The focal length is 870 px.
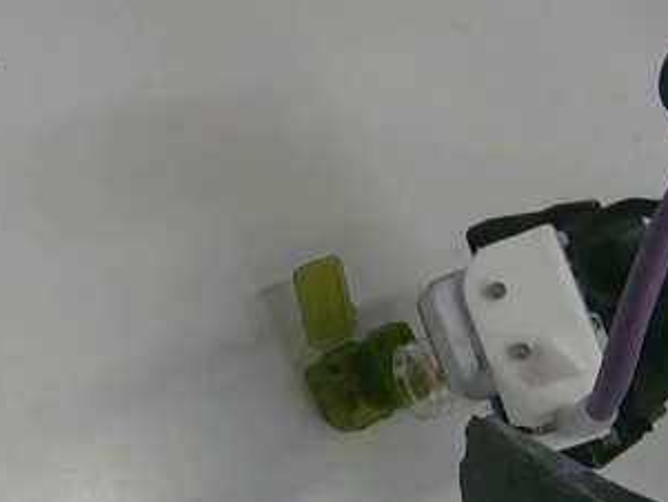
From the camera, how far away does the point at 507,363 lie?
270 millimetres

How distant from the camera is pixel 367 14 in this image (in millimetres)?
565

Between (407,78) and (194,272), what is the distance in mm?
212

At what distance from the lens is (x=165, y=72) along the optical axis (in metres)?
0.461

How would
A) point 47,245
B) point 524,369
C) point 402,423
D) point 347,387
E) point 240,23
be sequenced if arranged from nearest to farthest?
point 524,369, point 47,245, point 347,387, point 402,423, point 240,23

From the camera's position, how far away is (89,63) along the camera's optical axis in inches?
17.24

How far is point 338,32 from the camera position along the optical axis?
1.785 ft

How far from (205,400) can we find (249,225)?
0.100 meters

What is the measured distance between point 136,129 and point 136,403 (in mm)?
142

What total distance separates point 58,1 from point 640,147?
1.380ft

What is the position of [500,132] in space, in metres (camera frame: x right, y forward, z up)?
(0.104, 0.587, 0.075)

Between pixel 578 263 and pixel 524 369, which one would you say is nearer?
pixel 524 369

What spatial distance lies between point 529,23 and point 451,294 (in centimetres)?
42.0

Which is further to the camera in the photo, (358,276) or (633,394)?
(358,276)

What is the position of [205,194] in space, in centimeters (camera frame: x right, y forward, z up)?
(-6.6, 44.3, 2.9)

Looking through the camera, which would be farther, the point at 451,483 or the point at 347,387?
the point at 451,483

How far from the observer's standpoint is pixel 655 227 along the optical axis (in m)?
0.205

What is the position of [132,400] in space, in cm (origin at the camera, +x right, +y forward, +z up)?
(-9.0, 37.6, -6.7)

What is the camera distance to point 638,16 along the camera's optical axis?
732mm

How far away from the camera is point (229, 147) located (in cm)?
46.4

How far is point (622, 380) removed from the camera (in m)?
0.222

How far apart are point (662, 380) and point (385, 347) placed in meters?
0.133

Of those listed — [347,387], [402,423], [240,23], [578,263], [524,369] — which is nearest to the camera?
[524,369]
